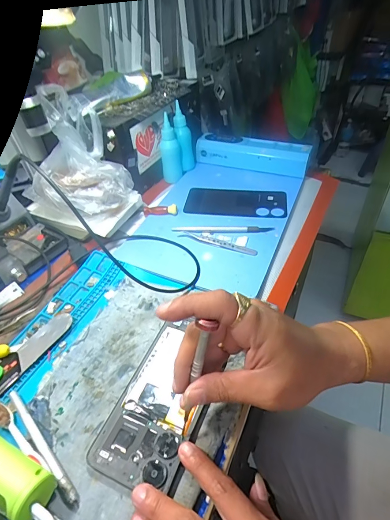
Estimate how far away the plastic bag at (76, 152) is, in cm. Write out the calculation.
Edges: (82, 97), (82, 214)
True size across the view: about 17.2 cm
Size in pixels = 214 - 97 = 117 px
Focal length: about 320 px
Depth = focal length * true size / size in pixels = 320 * 17.2 / 117 = 47.0 cm
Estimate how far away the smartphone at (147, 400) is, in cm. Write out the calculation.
Edges: (182, 325), (98, 473)
True size across the view: about 16.1 cm
Size in pixels = sqrt((182 - 98)^2 + (473 - 325)^2) = 170 px
Depth = focal length * true size / size in pixels = 320 * 16.1 / 170 = 30.3 cm
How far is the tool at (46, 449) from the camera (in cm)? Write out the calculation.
Edges: (11, 390), (76, 504)
True size across the view: about 11.4 cm
Size in pixels = sqrt((76 - 11)^2 + (504 - 390)^2) = 131 px
Depth = focal length * true size / size in pixels = 320 * 11.4 / 131 = 27.8 cm
